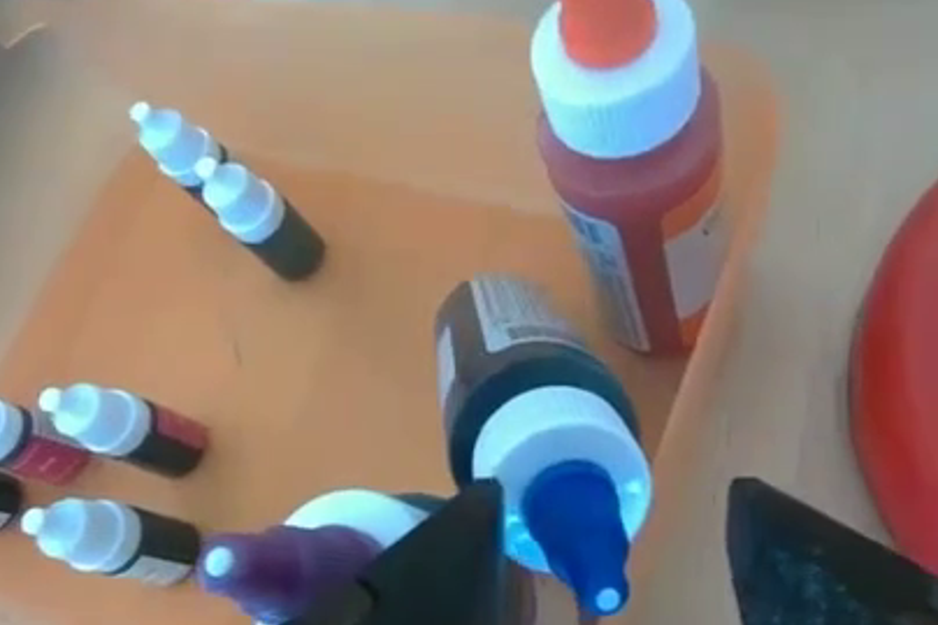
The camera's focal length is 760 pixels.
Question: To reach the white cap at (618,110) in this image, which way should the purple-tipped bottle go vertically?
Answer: up

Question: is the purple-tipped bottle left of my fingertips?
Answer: yes

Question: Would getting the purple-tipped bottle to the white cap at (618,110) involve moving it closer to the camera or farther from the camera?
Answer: farther

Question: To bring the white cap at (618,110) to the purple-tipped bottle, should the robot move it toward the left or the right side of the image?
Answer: left

